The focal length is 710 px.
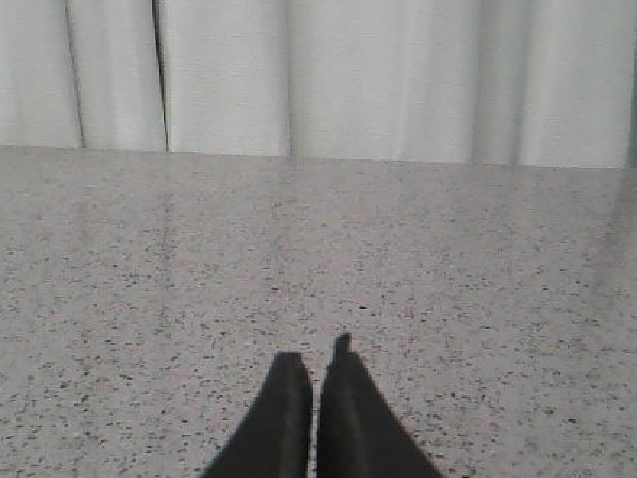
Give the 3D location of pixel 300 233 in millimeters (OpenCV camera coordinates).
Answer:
(-12, -3, 455)

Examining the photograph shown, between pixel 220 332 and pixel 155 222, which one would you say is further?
pixel 155 222

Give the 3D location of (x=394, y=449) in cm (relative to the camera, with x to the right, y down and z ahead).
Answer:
(0.9, 2.4, 8.5)

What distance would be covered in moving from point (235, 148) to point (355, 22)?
14.8 centimetres

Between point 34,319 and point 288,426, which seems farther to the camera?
point 34,319

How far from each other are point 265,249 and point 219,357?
119 mm

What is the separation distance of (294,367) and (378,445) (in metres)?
0.023

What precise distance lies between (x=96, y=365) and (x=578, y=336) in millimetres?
223

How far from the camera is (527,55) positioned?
1.956 feet

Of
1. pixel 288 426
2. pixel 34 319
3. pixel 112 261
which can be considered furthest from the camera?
pixel 112 261

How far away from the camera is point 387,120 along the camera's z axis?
0.611m

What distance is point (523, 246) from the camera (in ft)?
1.465

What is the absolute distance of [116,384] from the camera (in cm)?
30.0

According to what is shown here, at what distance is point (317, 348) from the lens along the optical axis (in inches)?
12.95

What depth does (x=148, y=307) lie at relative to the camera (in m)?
0.360

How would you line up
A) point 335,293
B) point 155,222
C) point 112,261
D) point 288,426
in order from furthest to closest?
point 155,222 → point 112,261 → point 335,293 → point 288,426

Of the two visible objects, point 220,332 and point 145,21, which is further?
point 145,21

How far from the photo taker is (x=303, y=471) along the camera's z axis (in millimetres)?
82

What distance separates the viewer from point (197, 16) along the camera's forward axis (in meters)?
0.566

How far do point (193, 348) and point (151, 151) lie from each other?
326 mm

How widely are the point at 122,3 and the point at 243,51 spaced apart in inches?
4.03

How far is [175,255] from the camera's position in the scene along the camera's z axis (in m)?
0.419

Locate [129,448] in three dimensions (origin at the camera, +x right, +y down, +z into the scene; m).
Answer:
(-0.068, 0.075, 0.263)
